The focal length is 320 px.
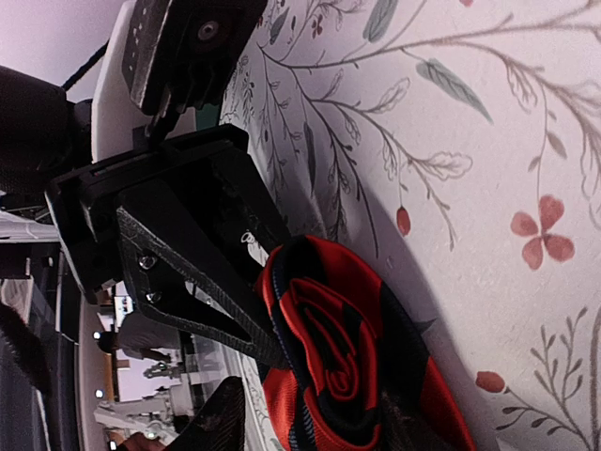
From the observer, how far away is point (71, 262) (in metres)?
0.112

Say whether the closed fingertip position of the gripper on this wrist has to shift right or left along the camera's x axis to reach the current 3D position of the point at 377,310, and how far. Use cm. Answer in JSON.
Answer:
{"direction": "right", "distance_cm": 2.2}

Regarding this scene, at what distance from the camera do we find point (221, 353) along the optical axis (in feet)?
1.201

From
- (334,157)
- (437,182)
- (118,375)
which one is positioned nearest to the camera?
(437,182)

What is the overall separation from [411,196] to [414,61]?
3.9 centimetres

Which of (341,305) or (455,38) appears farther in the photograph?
(341,305)

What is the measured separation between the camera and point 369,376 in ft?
0.251

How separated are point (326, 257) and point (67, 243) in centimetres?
10.3

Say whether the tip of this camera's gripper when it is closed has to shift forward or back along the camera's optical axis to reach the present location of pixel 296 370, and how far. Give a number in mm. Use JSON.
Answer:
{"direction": "back", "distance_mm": 19}

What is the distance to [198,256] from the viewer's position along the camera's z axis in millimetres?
99

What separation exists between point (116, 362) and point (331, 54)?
12.574 ft

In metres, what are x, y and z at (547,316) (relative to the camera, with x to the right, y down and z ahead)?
(0.048, 0.018, 0.049)

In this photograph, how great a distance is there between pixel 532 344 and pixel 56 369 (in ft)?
15.554

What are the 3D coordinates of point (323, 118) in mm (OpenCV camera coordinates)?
(9, -43, 128)

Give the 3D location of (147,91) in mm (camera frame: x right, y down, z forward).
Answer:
(-50, -43, 90)

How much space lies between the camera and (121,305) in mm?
3138

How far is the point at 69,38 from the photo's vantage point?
1.185ft

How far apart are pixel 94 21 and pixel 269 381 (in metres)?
0.553

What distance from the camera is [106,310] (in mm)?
3061

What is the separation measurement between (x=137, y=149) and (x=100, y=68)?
1.488 feet

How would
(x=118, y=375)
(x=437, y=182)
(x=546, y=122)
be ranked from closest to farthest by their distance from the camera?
(x=546, y=122) < (x=437, y=182) < (x=118, y=375)

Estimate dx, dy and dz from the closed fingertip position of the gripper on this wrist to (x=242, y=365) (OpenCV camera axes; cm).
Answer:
(-5.6, 7.8, 17.9)

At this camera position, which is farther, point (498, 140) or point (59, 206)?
point (59, 206)

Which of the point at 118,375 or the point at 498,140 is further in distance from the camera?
the point at 118,375

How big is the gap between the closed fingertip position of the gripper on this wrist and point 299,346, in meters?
0.025

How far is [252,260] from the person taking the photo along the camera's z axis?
6.12 inches

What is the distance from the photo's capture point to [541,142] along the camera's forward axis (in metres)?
0.049
